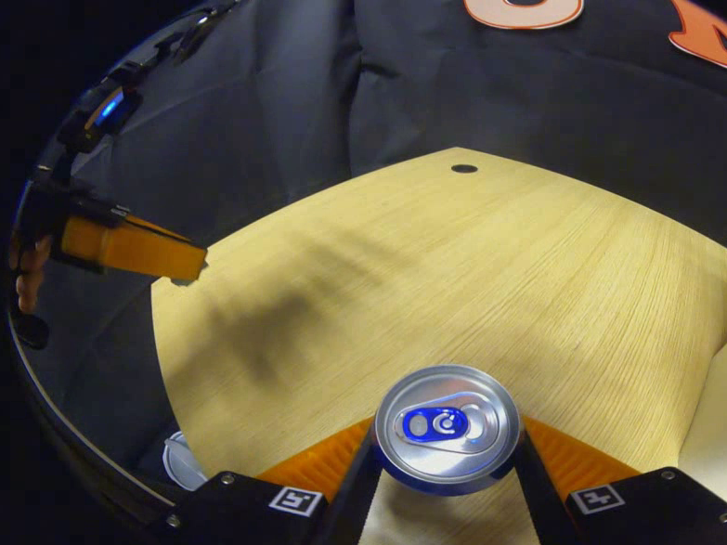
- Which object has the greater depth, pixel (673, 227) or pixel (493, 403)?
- pixel (673, 227)
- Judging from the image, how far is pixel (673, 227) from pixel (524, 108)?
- approx. 382 mm
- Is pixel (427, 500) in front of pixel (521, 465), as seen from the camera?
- no
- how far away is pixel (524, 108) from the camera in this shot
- approx. 440 mm
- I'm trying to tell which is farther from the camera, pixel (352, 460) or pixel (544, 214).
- pixel (544, 214)
